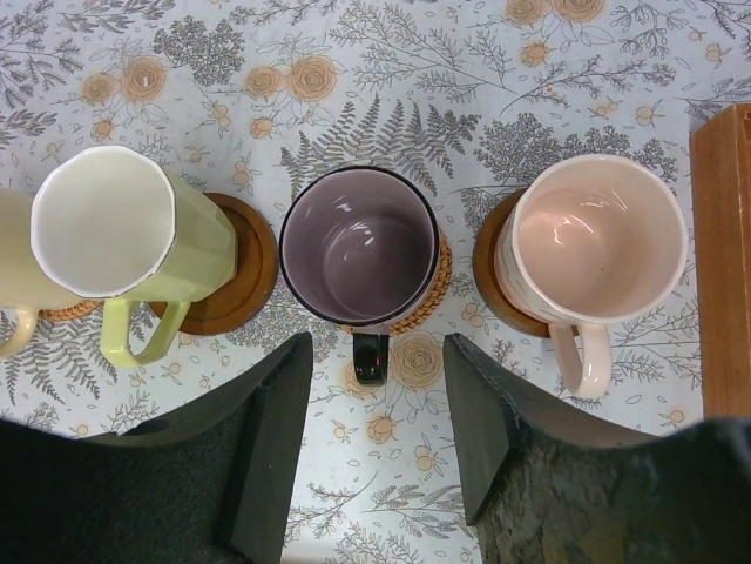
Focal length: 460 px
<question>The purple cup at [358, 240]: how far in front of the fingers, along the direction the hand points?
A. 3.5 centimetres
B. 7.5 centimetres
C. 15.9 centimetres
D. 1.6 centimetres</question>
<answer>C.</answer>
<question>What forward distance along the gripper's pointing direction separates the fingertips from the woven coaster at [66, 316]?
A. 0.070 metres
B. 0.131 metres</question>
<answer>B.</answer>
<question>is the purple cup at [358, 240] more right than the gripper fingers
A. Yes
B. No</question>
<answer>B.</answer>
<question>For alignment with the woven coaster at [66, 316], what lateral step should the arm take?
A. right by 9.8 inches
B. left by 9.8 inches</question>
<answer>B.</answer>
